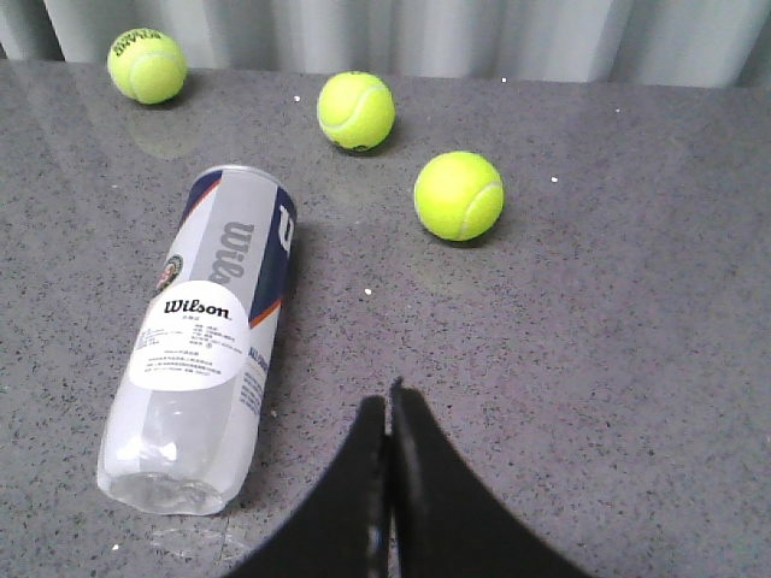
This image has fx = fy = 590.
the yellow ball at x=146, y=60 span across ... 7 centimetres.
